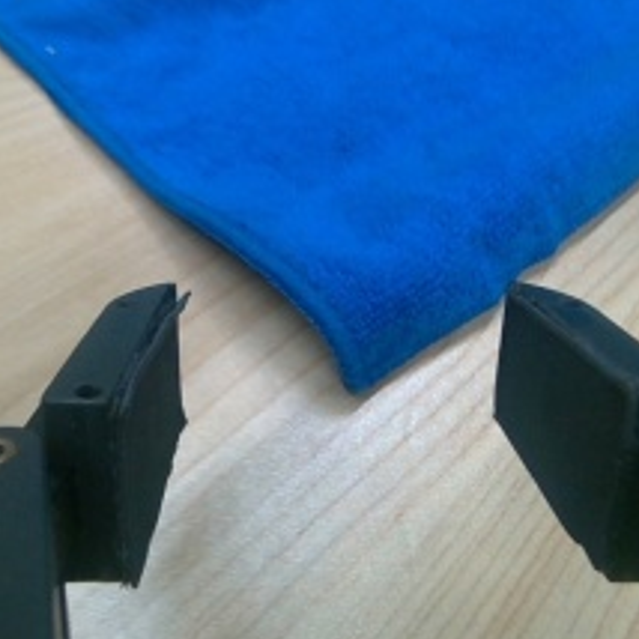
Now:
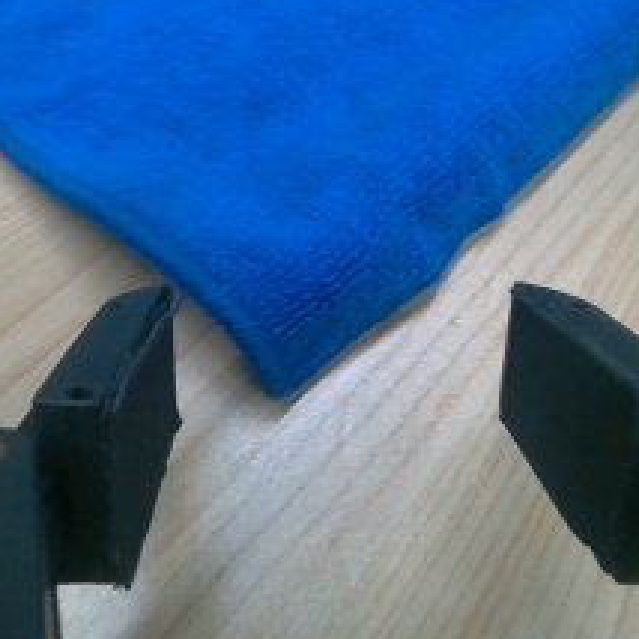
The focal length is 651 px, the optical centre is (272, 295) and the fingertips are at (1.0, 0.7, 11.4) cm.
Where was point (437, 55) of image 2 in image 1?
[504, 113]
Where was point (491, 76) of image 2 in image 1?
[551, 134]
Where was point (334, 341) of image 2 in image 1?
[406, 348]
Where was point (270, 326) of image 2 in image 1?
[357, 329]
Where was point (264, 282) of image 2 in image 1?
[355, 291]
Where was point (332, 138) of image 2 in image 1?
[413, 179]
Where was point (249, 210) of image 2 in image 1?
[341, 233]
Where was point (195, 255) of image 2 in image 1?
[297, 265]
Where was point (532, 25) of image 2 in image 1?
[589, 92]
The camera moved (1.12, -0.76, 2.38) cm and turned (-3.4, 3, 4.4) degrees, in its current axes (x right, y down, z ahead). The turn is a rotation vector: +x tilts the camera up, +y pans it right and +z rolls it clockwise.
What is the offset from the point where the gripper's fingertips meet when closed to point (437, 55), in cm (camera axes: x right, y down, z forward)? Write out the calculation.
In image 1: (504, 113)
Lens distortion: small, but there's too little parallax to triangulate reliably
Estimated depth ≈ 16.8 cm
Right of the camera = (x − centre x) × depth / focal length = (437 − 272) × 16.8 / 651 = 4.3 cm
Down from the camera = (y − centre y) × depth / focal length = (55 − 295) × 16.8 / 651 = -6.2 cm
From the fingertips = (right, down, depth) − fingertips = (4.3, -6.2, 16.8) − (1.0, 0.7, 11.4) = (3.3, -6.9, 5.4) cm
Between the fingers? no
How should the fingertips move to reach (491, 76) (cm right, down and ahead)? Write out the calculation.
In image 1: (551, 134)
Lens distortion: small, but there's too little parallax to triangulate reliably
Estimated depth ≈ 16.0 cm
Right of the camera = (x − centre x) × depth / focal length = (491 − 272) × 16.0 / 651 = 5.4 cm
Down from the camera = (y − centre y) × depth / focal length = (76 − 295) × 16.0 / 651 = -5.4 cm
From the fingertips = (right, down, depth) − fingertips = (5.4, -5.4, 16.0) − (1.0, 0.7, 11.4) = (4.4, -6.1, 4.6) cm
Between the fingers? no
